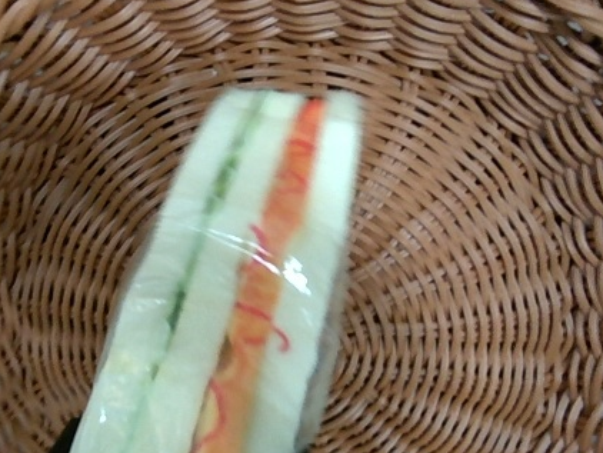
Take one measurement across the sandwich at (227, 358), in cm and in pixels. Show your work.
Actual size ≈ 5.3 cm
Edge pixels: (116, 321), (326, 391)
Size in pixels = √((326 - 116)² + (391 - 321)²) = 221 px
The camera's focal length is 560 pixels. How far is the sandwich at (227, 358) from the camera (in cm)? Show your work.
Depth = focal length × actual size / size in pixels = 560 × 5.3 / 221 = 13.4 cm
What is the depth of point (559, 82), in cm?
16.3
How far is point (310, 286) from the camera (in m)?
0.133
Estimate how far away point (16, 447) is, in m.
0.231
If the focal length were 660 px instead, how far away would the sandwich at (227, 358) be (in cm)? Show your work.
Depth = focal length × actual size / size in pixels = 660 × 5.3 / 221 = 15.8 cm
